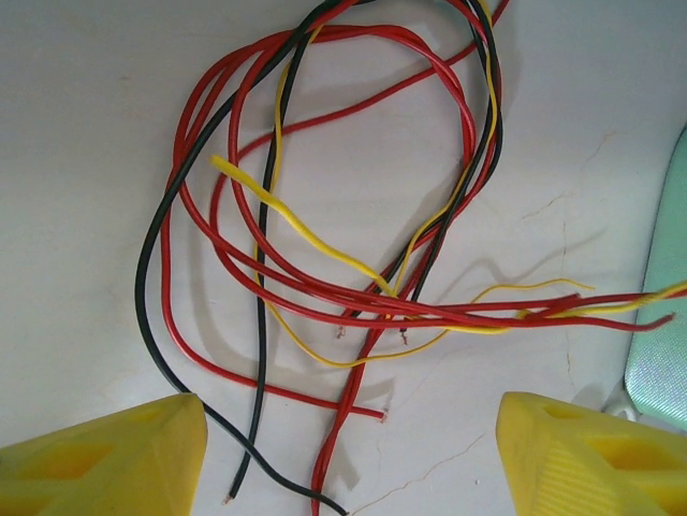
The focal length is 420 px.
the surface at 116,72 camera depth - 15.0 cm
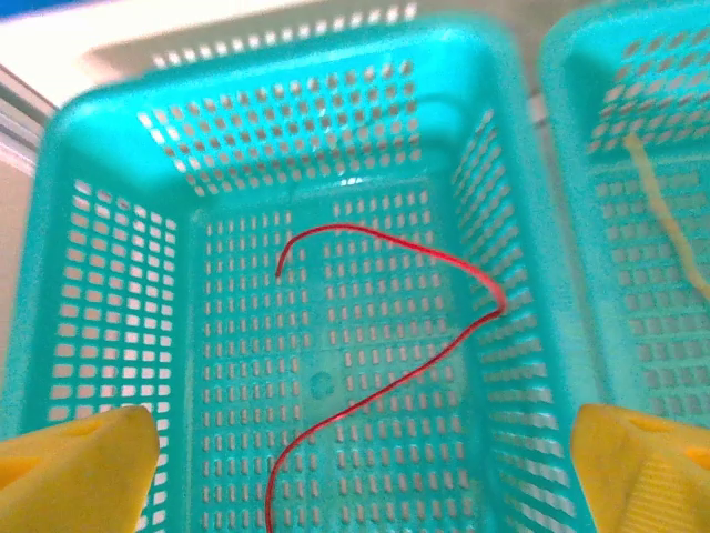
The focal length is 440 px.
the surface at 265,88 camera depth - 24.7 cm
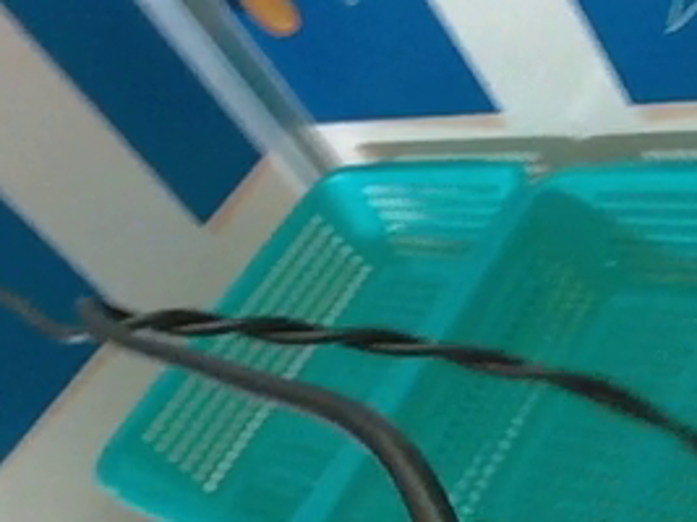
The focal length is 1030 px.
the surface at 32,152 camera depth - 87.8 cm
